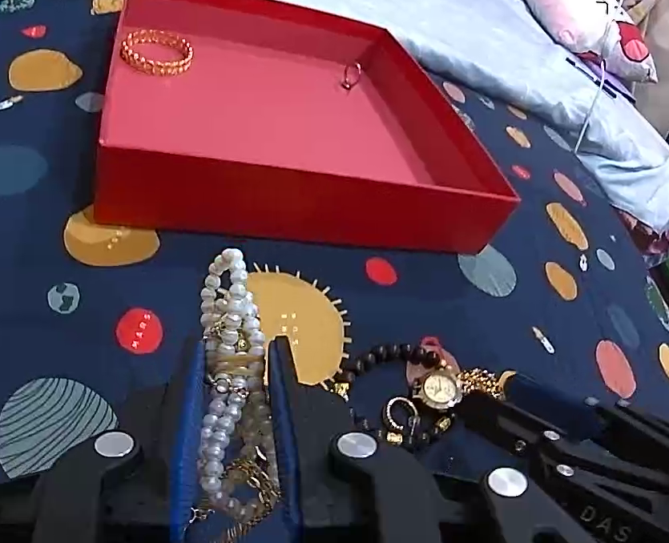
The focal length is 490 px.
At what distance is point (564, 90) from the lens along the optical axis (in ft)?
2.153

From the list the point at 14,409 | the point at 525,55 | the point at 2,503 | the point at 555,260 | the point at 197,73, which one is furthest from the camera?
the point at 525,55

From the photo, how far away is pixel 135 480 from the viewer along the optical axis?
2.80 inches

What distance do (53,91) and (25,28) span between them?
0.338 ft

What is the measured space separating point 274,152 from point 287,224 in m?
0.080

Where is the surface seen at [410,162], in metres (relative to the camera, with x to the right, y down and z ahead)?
(0.060, -0.082, 0.368)

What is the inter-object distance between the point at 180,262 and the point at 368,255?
0.110 metres

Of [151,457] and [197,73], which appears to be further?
[197,73]

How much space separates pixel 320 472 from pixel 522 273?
29.5 centimetres

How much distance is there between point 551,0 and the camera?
3.301 feet

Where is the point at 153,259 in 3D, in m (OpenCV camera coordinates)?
(-0.084, -0.005, 0.218)

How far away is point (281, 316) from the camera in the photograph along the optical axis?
0.747 ft

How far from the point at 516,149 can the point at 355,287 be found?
12.65 inches

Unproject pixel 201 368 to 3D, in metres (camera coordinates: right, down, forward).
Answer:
(-0.030, 0.023, 0.110)

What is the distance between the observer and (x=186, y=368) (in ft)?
0.339

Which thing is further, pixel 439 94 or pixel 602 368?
pixel 439 94

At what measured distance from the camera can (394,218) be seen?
268 mm

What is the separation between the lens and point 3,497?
6.2 cm

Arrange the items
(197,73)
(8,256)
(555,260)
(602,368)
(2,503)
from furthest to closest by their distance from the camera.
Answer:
(555,260), (197,73), (602,368), (8,256), (2,503)

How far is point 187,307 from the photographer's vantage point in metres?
0.210

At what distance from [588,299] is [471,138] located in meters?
0.161

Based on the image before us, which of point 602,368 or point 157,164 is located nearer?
point 157,164

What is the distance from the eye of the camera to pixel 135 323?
19.3cm
